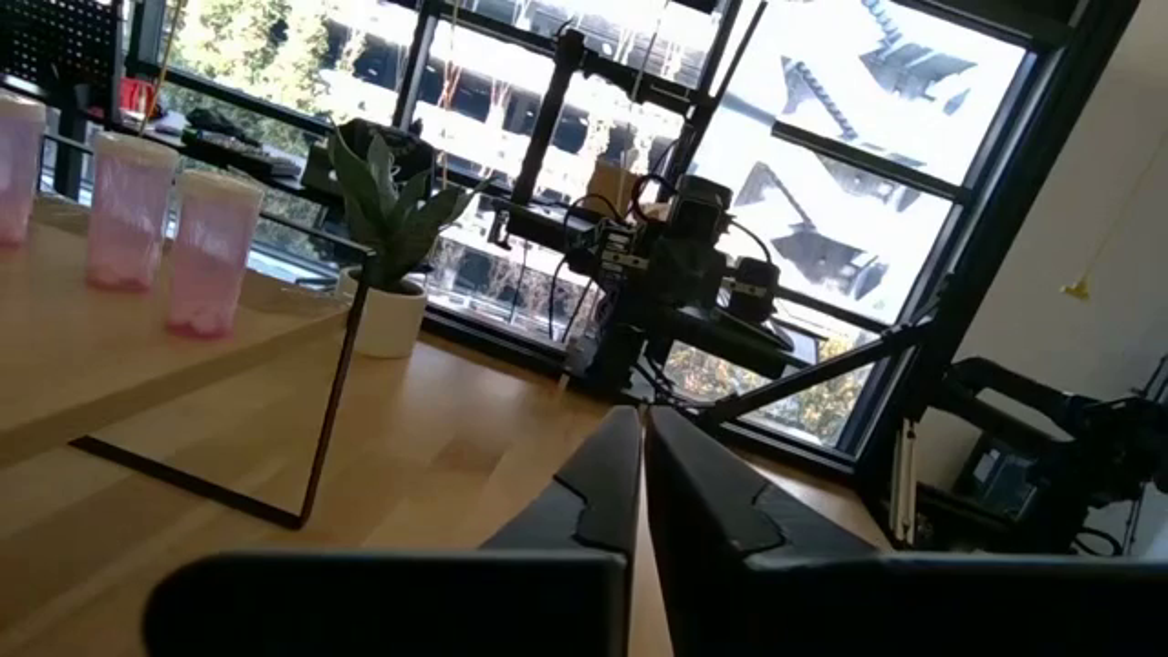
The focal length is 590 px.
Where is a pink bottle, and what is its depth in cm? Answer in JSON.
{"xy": [221, 199], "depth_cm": 22.3}
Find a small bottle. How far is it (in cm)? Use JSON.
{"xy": [22, 166], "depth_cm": 24.8}
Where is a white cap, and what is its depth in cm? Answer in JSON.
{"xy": [123, 146], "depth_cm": 23.0}
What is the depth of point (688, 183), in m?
0.634
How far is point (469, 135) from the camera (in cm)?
308.9
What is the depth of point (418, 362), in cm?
67.4
